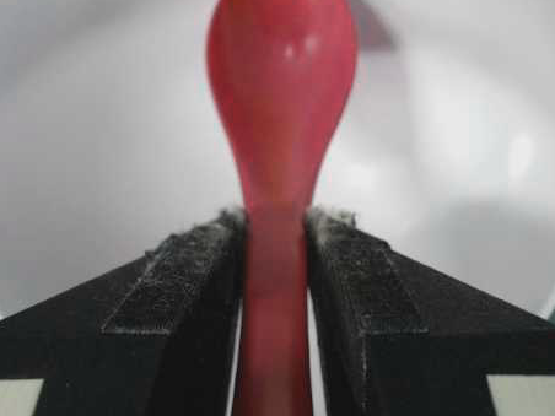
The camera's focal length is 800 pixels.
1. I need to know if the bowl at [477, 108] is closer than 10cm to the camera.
no
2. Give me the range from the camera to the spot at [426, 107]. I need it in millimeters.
around 213mm
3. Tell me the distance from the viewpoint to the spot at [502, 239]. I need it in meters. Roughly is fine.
around 0.19m
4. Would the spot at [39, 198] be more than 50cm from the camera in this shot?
no
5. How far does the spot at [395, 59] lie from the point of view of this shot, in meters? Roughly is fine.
around 0.21m
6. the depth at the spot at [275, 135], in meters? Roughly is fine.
around 0.18m
